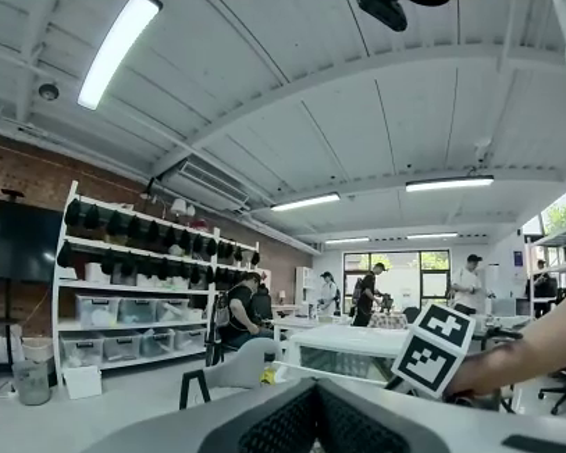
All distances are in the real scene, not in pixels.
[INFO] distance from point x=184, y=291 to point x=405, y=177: 363 cm
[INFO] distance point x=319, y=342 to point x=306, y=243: 553 cm
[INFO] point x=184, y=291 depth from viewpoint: 268 cm
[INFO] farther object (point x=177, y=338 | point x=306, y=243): Point x=306, y=243
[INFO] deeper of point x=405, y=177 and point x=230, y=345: Point x=405, y=177
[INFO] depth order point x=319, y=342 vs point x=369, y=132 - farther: Point x=369, y=132
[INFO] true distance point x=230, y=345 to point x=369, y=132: 294 cm
